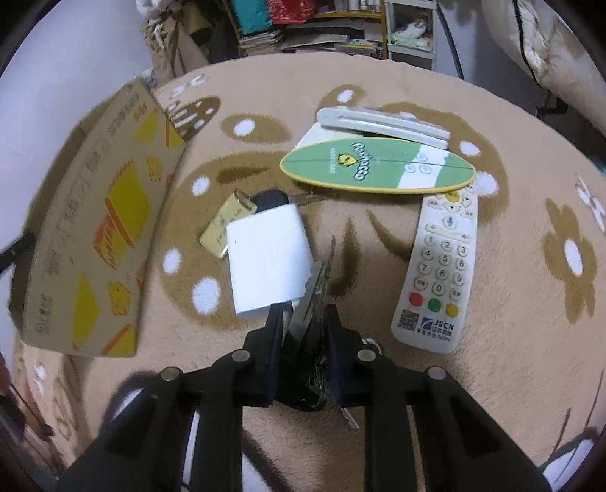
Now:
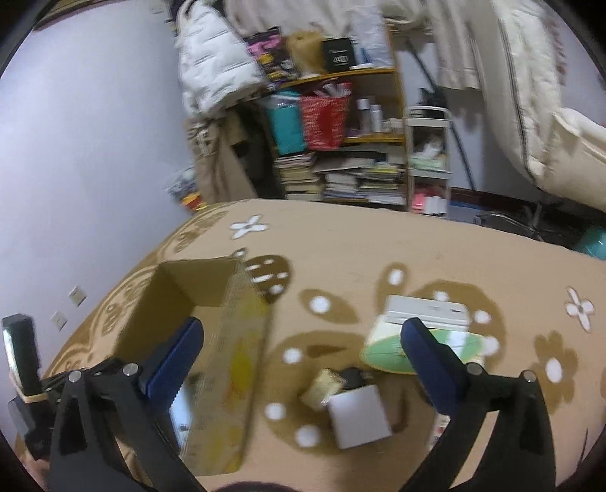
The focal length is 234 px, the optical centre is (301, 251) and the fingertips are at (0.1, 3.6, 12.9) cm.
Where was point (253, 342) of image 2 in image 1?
[155, 174]
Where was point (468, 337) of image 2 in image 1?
[449, 158]
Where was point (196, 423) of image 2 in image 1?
[46, 264]
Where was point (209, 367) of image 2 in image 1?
[71, 186]
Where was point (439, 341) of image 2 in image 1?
[403, 151]
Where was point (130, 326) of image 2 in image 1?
[39, 196]
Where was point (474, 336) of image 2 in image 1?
[458, 158]
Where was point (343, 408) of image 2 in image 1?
[240, 238]
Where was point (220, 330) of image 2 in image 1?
[94, 143]
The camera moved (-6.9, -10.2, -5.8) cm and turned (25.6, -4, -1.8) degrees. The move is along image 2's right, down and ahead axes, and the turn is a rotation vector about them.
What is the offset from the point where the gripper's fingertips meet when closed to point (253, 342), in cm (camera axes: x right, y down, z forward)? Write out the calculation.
In image 1: (155, 174)
Lens distortion: too large to triangulate
Depth by eye ≈ 26.8 cm
Right of the camera ≈ -5.9 cm
Down from the camera ≈ 11.2 cm
From the fingertips = (right, down, depth) - fingertips = (-5.9, 11.2, 26.8) - (0.1, 3.6, 12.9) = (-6.0, 7.6, 13.9) cm
Is that point where the fingertips would close? no
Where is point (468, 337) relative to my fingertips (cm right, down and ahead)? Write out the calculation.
In image 1: (449, 158)
Lens distortion: too large to triangulate
Depth by eye ≈ 20.8 cm
Right of the camera ≈ 19.4 cm
Down from the camera ≈ 10.1 cm
From the fingertips = (right, down, depth) - fingertips = (19.4, 10.1, 20.8) - (0.1, 3.6, 12.9) = (19.3, 6.5, 7.9) cm
Is that point where the fingertips would close? no
